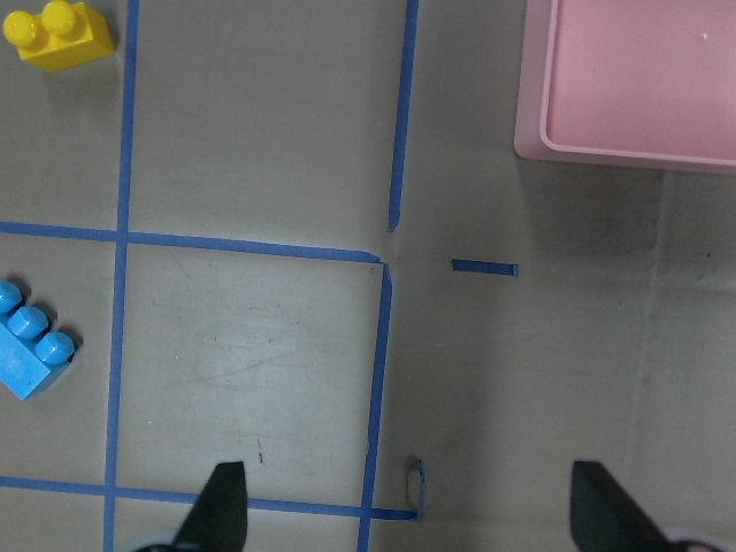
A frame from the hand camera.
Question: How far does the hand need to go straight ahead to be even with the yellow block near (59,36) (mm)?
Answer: 278 millimeters

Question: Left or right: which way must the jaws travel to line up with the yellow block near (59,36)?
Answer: left

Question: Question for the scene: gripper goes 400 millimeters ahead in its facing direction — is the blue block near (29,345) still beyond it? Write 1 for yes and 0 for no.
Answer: 0

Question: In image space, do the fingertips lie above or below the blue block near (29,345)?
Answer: below

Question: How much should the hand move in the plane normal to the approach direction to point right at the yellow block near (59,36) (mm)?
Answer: 258 millimeters left / 216 millimeters up

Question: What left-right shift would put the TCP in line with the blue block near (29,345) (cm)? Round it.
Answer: 31 centimeters left

